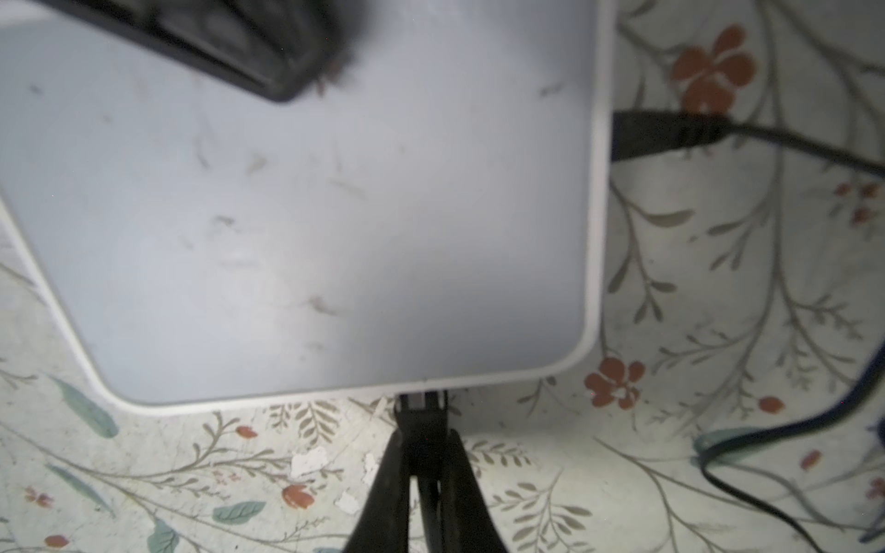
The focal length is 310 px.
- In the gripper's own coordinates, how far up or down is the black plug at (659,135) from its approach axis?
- up 3.2 in
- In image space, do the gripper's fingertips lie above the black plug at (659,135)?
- no
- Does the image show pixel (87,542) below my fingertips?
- yes
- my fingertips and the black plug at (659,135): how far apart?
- 3.8 in
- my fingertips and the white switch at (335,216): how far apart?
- 2.8 in
